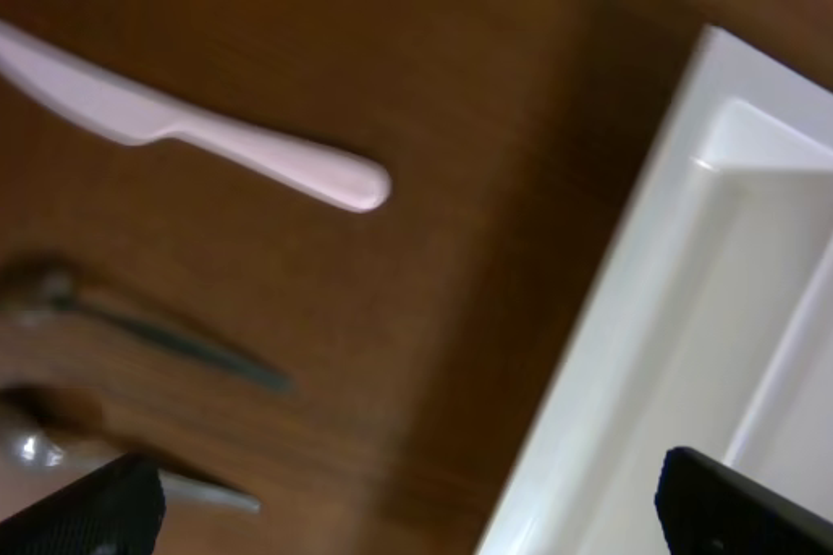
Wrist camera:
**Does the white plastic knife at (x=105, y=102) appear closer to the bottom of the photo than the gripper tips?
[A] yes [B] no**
[B] no

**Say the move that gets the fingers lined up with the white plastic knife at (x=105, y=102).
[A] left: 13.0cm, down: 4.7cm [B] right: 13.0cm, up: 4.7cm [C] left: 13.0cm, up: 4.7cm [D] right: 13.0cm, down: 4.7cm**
[C] left: 13.0cm, up: 4.7cm

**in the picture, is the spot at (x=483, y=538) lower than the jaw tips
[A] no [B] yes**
[B] yes

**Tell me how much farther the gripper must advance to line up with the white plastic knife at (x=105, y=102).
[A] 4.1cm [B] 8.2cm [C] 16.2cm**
[C] 16.2cm

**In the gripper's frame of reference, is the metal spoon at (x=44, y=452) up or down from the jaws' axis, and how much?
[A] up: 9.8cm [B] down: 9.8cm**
[B] down: 9.8cm

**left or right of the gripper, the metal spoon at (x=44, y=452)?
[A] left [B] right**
[A] left

